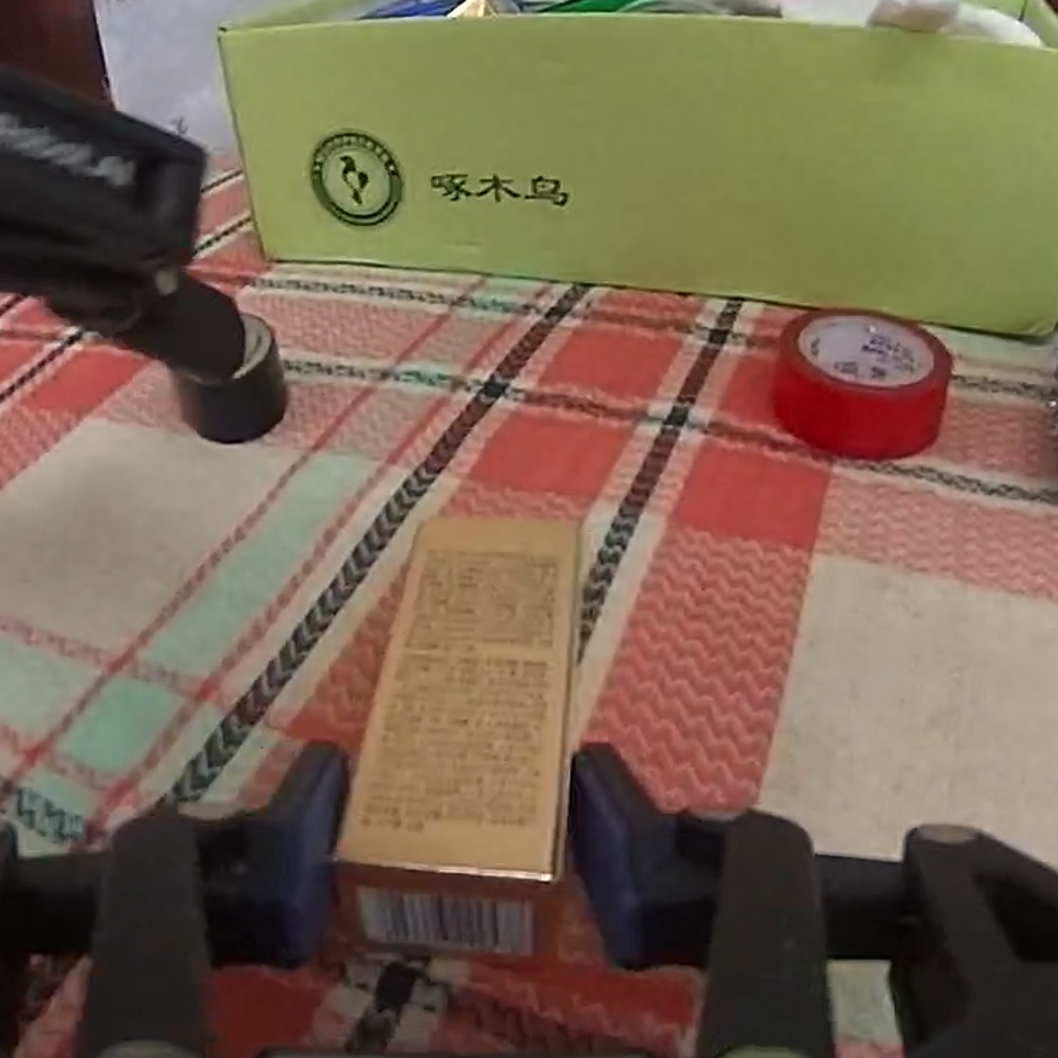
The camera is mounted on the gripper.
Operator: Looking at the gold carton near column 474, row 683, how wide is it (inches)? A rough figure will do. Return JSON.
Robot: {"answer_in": 1}
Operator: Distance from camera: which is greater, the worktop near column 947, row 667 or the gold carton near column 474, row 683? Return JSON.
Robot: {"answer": "worktop"}
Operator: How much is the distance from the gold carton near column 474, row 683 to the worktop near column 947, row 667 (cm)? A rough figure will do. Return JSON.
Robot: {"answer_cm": 10}
